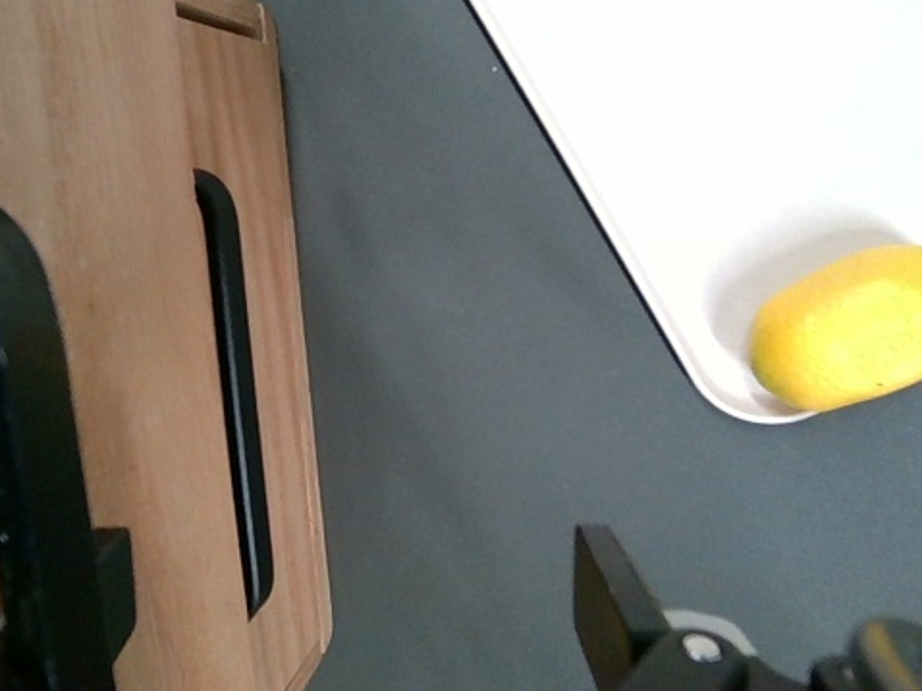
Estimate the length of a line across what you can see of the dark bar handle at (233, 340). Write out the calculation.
Real size: about 15.7 cm
Edge pixels: (213, 174), (265, 602)
Size in the image = sqrt((265 - 213)^2 + (602 - 174)^2) = 431 px
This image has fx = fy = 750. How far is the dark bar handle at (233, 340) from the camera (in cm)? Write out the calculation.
Depth = focal length * real size / size in the image = 750 * 15.7 / 431 = 27.3 cm
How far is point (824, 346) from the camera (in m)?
0.279
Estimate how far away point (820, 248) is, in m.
0.312
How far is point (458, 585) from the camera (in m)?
0.395
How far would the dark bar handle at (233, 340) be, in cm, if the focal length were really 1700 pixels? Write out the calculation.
Depth = focal length * real size / size in the image = 1700 * 15.7 / 431 = 61.9 cm
